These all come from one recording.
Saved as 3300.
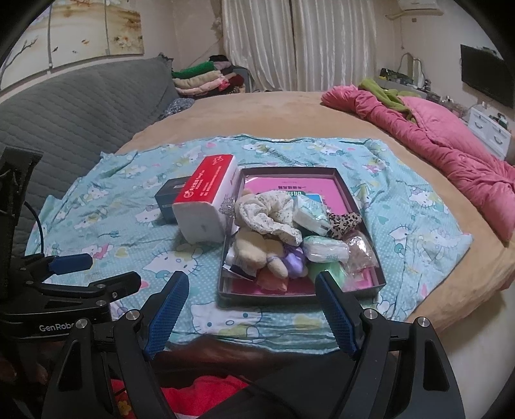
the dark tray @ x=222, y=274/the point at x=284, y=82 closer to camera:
The dark tray @ x=222, y=274
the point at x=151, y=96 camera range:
116.0 centimeters
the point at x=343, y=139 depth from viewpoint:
62.4 centimeters
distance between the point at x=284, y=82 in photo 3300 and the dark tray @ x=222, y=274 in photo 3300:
291.6 centimeters
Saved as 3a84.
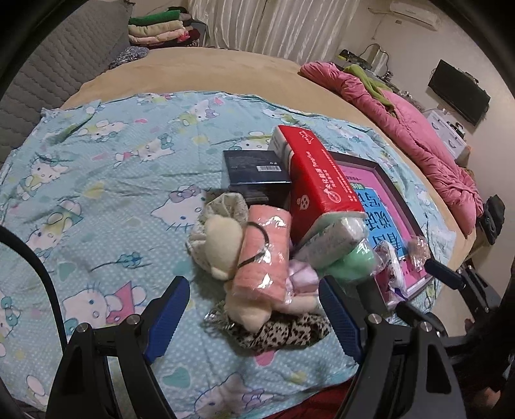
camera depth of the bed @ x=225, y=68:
68.7 centimeters
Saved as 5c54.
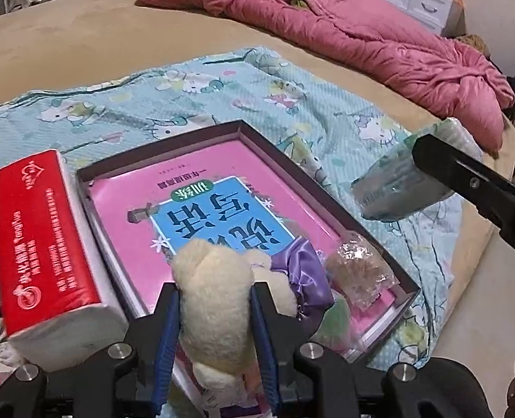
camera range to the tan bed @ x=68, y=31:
69.7 centimeters
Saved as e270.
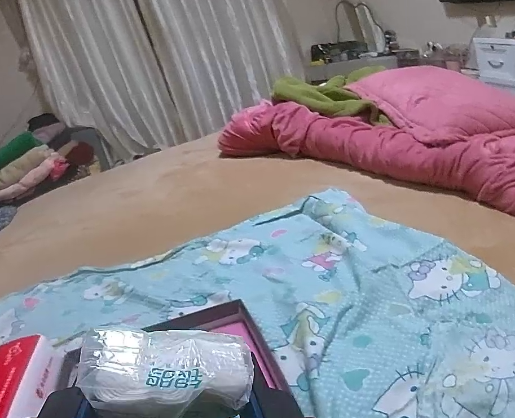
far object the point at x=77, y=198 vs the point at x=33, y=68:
The point at x=33, y=68
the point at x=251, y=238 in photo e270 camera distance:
61.2 centimeters
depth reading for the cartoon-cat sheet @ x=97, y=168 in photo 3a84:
24.1 centimeters
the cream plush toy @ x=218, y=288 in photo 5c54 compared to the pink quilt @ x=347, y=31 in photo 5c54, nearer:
The cream plush toy
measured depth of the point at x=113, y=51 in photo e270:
248.0 centimeters
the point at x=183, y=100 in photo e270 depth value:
279.1 centimeters
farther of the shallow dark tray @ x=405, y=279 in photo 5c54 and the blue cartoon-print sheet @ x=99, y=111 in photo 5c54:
The blue cartoon-print sheet
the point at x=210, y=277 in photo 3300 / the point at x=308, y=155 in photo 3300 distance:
44.5 centimeters
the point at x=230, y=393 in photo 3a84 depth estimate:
14.1 centimeters
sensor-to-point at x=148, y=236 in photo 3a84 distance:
20.8 centimeters
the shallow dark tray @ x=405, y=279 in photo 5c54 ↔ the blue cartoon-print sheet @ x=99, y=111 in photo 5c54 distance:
46.6 centimeters
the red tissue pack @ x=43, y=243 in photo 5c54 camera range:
17.3 centimeters
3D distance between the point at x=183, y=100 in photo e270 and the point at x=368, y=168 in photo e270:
232.9 centimeters
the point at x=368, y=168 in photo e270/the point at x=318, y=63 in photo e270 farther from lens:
The point at x=318, y=63 in photo e270
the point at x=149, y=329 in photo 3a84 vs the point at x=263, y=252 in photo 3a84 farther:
The point at x=263, y=252 in photo 3a84
